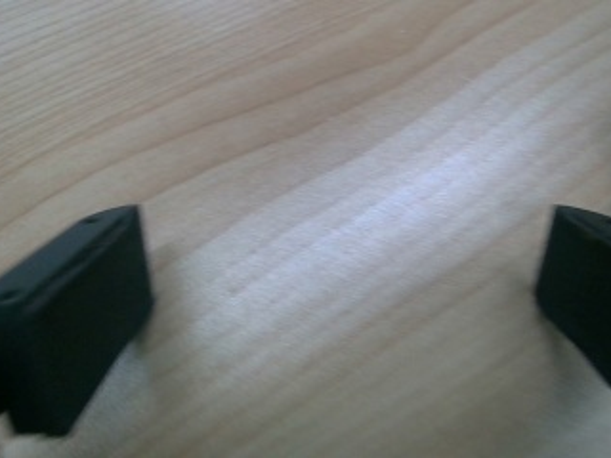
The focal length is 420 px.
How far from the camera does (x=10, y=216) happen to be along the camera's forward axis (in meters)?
0.109

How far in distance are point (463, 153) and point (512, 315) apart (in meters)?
0.045

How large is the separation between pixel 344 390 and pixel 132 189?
7.4cm

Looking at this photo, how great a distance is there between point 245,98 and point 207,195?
0.105 feet

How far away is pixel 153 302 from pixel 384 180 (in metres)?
0.066

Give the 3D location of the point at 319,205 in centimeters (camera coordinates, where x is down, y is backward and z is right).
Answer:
(-0.6, -10.8, 0.4)

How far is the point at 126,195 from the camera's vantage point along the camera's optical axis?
11.0cm

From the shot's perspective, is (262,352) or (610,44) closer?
(262,352)

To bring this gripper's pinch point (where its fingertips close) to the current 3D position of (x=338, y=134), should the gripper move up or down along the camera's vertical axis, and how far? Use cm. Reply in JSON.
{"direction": "up", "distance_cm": 2.8}

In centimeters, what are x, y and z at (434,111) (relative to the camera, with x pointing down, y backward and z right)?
(-3.4, -11.7, 3.7)

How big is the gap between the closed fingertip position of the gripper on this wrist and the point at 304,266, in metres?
0.017

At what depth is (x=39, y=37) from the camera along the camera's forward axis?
0.129 meters

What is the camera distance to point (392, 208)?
0.107 metres

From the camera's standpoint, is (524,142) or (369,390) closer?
(369,390)

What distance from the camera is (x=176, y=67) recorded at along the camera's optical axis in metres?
0.124

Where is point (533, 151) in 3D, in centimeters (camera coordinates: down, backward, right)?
(-2.1, -11.2, 6.3)

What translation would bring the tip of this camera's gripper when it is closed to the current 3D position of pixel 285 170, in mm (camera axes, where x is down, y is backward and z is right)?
(-18, -1, -18)

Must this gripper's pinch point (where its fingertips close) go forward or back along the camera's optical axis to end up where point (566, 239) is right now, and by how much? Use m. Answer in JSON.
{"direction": "back", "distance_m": 0.033}

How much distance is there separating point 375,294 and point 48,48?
122 mm

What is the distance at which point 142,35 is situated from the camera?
0.423 ft

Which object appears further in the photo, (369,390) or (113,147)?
(113,147)

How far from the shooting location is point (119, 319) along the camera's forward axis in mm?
78

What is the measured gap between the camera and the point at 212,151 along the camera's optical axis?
114 mm

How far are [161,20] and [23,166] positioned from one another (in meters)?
0.061

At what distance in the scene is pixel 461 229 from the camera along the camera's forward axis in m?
0.105
